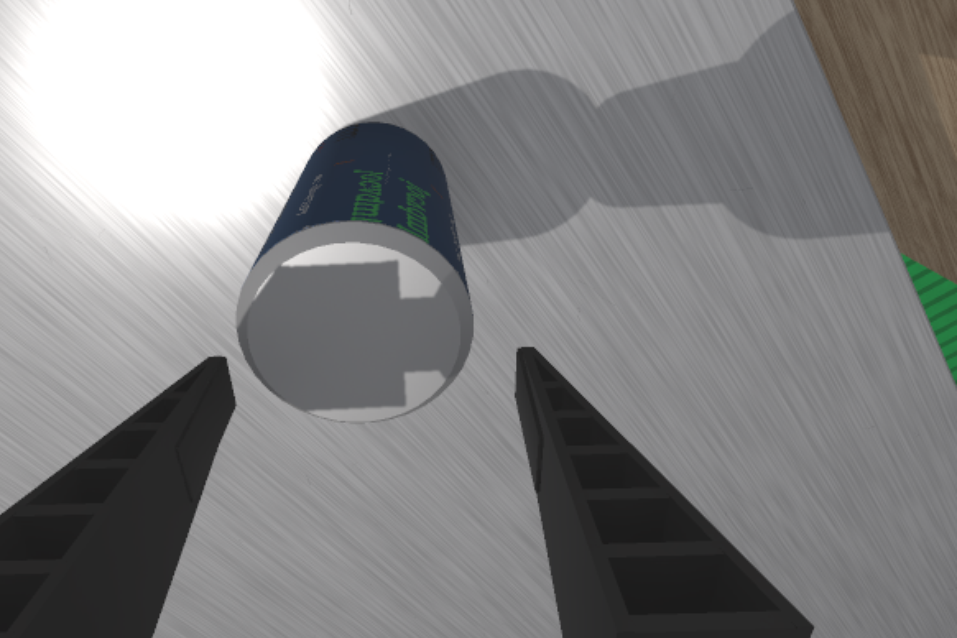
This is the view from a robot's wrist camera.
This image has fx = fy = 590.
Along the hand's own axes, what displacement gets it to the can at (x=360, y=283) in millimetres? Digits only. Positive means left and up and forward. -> 3, 26, 5
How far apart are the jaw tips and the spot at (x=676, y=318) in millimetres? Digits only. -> 206
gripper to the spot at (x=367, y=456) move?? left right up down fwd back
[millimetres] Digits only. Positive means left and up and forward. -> 20, -153, 126
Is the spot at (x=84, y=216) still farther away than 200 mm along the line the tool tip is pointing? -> Nope
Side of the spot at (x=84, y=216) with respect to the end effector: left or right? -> left
